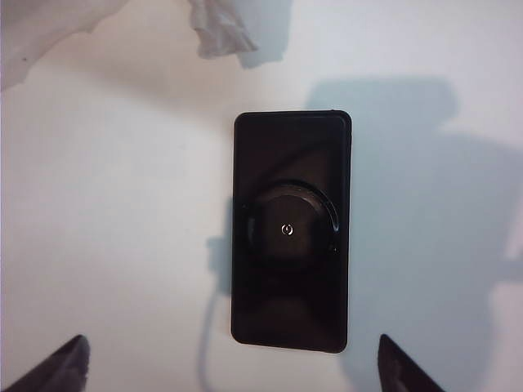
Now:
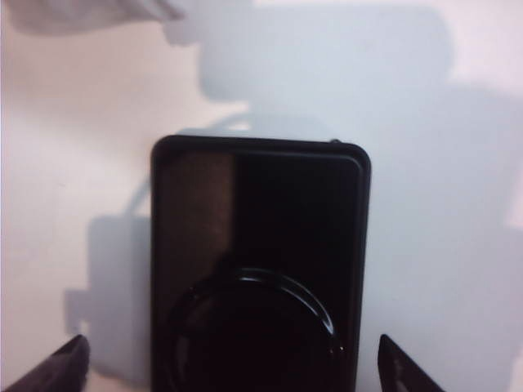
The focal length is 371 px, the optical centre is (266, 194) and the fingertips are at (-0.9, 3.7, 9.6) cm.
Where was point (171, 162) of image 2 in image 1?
[245, 125]
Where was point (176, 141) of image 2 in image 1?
[248, 115]
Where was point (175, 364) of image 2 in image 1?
[247, 234]
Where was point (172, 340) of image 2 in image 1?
[245, 220]
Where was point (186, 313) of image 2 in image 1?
[253, 204]
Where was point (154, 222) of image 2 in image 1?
[236, 156]
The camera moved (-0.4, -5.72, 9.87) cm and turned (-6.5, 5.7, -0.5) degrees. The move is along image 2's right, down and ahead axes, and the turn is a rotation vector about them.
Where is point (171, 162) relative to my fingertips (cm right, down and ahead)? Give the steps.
Same point in image 1: (245, 125)
Lens distortion: small
Corrected for the turn = (245, 125) rotated by (6.5, -5.7, 0.5) degrees = (207, 79)
Parallax in y = 79 − 162 = -83 px
Pixels from centre = 79 − 194 = -115 px
Depth = (focal length × move down − pixels from centre × move ahead) / parallax = (371 × (-5.72) − (-115) × 9.87) / (-83) = (-2122.12 − (-1135.05)) / (-83) = -987.07 / (-83) = 11.9 cm
Right of the camera = (x − centre x) × depth / focal length = (171 − 266) × 11.9 / 371 = -3.0 cm
Down from the camera = (y − centre y) × depth / focal length = (162 − 194) × 11.9 / 371 = -1.0 cm
Offset = (right, down, depth) − fingertips = (-3.0, -1.0, 11.9) − (-0.9, 3.7, 9.6) = (-2.1, -4.7, 2.3) cm
Between the fingers? no
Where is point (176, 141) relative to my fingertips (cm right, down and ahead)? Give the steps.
Same point in image 1: (248, 115)
Lens distortion: small
Corrected for the turn = (248, 115) rotated by (6.5, -5.7, 0.5) degrees = (210, 68)
Parallax in y = 68 − 141 = -73 px
Pixels from centre = 68 − 194 = -126 px
Depth = (focal length × move down − pixels from centre × move ahead) / parallax = (371 × (-5.72) − (-126) × 9.87) / (-73) = (-2122.12 − (-1243.62)) / (-73) = -878.5 / (-73) = 12.0 cm
Right of the camera = (x − centre x) × depth / focal length = (176 − 266) × 12.0 / 371 = -2.9 cm
Down from the camera = (y − centre y) × depth / focal length = (141 − 194) × 12.0 / 371 = -1.7 cm
Offset = (right, down, depth) − fingertips = (-2.9, -1.7, 12.0) − (-0.9, 3.7, 9.6) = (-2.0, -5.4, 2.4) cm
Between the fingers? no
